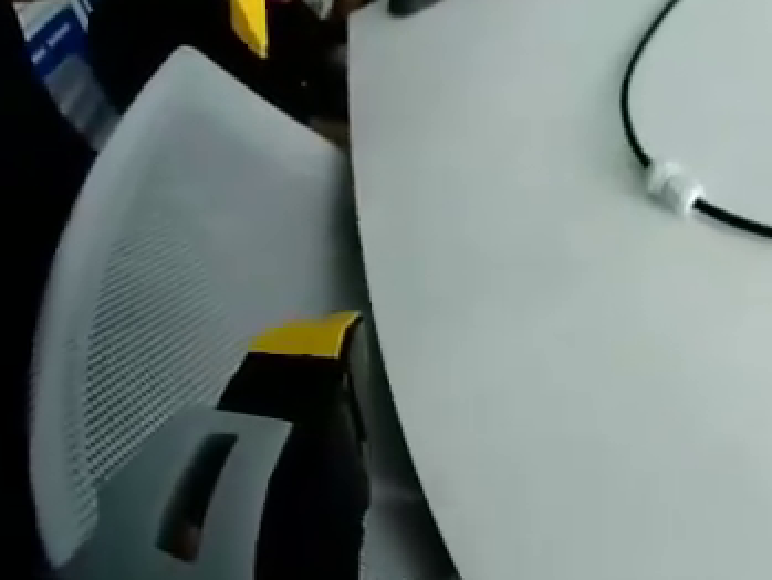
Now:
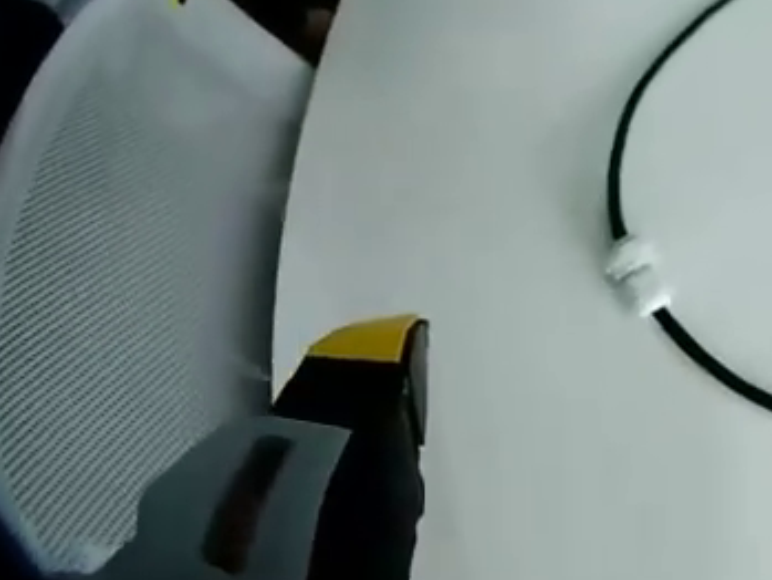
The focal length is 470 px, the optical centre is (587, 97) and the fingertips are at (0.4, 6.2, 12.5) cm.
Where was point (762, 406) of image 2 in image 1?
out of view
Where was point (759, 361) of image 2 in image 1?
out of view
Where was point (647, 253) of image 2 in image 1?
[671, 167]
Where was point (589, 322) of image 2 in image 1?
[643, 227]
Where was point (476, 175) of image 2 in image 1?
[520, 163]
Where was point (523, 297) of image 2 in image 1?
[589, 227]
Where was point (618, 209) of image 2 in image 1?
[639, 147]
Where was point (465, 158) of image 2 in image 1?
[506, 155]
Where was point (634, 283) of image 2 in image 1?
[670, 191]
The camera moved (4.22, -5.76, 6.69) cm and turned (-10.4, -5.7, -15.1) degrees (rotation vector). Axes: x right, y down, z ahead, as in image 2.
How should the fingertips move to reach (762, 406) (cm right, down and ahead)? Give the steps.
Same point in image 1: out of view, so can't triangulate
Depth by eye ≈ 14.1 cm
Right of the camera ≈ 6.6 cm
Down from the camera ≈ 11.7 cm
From the fingertips = (right, down, depth) − fingertips = (6.6, 11.7, 14.1) − (0.4, 6.2, 12.5) = (6.2, 5.5, 1.6) cm
Between the fingers? no
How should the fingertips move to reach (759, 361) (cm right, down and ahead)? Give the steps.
Same point in image 1: out of view, so can't triangulate
Depth by eye ≈ 15.7 cm
Right of the camera ≈ 6.9 cm
Down from the camera ≈ 10.5 cm
From the fingertips = (right, down, depth) − fingertips = (6.9, 10.5, 15.7) − (0.4, 6.2, 12.5) = (6.5, 4.3, 3.2) cm
Between the fingers? no
